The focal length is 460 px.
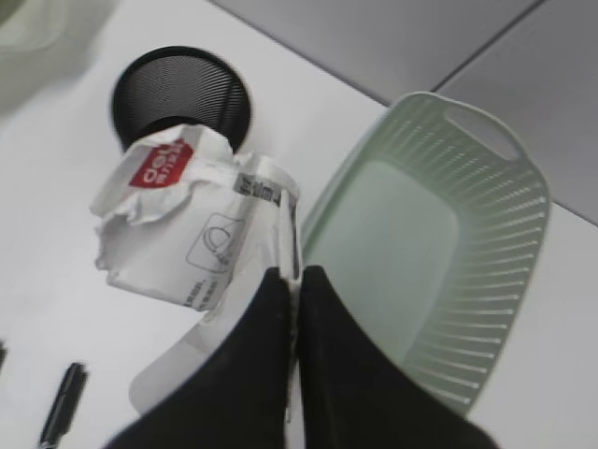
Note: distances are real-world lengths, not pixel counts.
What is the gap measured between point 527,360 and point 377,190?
196mm

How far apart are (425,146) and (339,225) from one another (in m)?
0.096

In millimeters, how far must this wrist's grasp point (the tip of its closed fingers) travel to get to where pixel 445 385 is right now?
238

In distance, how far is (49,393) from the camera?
0.996ft

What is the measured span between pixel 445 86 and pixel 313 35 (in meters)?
0.119

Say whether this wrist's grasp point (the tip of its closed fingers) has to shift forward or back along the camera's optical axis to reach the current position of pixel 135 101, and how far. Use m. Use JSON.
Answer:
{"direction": "forward", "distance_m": 0.185}

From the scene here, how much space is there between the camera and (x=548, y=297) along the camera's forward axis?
1.369 ft

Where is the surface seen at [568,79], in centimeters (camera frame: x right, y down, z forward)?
(18.7, -8.8, 32.3)

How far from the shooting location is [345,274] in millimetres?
374

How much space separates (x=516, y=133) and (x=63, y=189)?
36.1 cm

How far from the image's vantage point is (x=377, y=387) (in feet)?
0.227

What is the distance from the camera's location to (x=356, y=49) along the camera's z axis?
0.387 meters

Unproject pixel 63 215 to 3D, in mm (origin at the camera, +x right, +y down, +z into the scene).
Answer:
(-169, 7, 328)

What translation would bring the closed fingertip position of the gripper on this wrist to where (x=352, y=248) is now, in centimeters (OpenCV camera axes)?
(4.5, 0.9, 25.9)

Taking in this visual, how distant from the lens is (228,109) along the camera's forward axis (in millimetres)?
332

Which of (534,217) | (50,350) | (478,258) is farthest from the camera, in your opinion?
(478,258)

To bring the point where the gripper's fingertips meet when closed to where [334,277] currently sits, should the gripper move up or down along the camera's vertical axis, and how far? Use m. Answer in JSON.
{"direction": "down", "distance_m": 0.032}

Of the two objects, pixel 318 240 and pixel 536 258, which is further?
pixel 318 240

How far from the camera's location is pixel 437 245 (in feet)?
1.312

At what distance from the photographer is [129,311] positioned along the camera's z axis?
1.072 ft

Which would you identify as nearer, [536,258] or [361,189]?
[536,258]

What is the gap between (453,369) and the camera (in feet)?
1.053

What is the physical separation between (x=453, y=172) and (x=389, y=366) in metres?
0.339

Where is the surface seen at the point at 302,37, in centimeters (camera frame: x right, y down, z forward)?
(0.2, -14.8, 40.4)

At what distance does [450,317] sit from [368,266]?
0.075m

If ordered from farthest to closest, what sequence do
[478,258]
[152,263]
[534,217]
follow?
[478,258]
[534,217]
[152,263]
